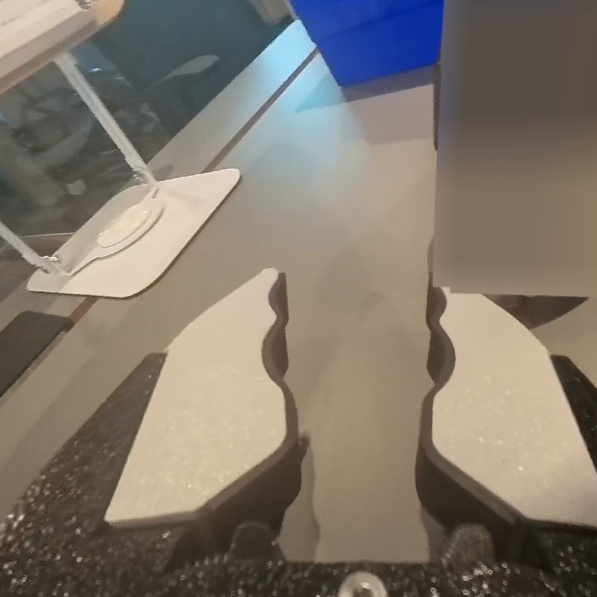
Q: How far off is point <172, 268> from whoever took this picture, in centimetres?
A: Maybe 36.8 centimetres.
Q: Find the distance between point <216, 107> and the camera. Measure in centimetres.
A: Roughly 65.0 centimetres from the viewpoint.
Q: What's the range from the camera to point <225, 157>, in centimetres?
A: The depth is 48.7 centimetres.
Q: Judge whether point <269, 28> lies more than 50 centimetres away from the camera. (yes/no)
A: Yes
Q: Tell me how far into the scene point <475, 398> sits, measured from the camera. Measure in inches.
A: It's 3.1 inches away.
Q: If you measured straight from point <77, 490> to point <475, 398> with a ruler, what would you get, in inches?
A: Somewhere around 2.7 inches.
